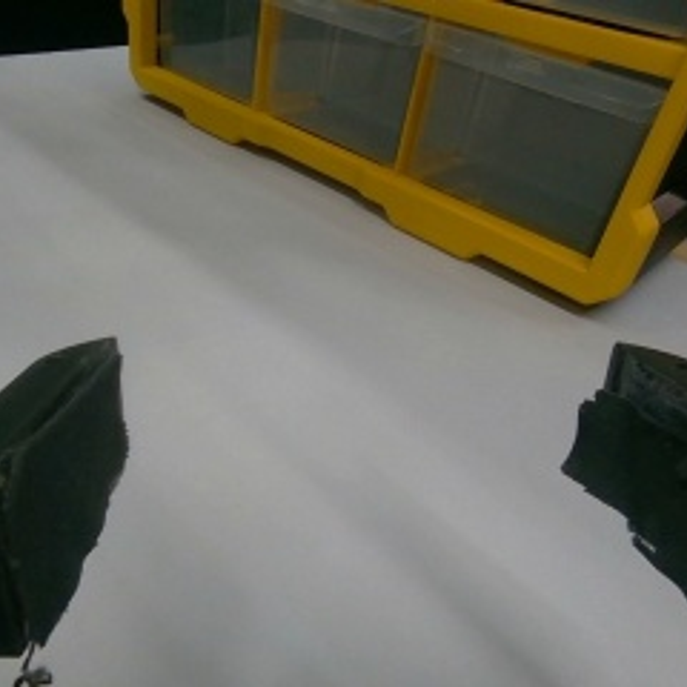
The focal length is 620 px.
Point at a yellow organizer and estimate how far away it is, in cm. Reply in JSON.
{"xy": [493, 113], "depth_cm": 30.5}
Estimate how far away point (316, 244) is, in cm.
32.9
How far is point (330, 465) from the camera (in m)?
0.21
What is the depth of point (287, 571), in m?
0.17
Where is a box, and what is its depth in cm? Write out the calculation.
Position in the image: (536, 118)
Opposite edges: (430, 87), (627, 172)
Apparent span = √((627 − 430)² + (172 − 87)²) = 215 px
True span ≈ 10.8 cm
Distance from the camera = focal length × true span ÷ apparent span = 620 × 10.8 ÷ 215 = 31.1 cm
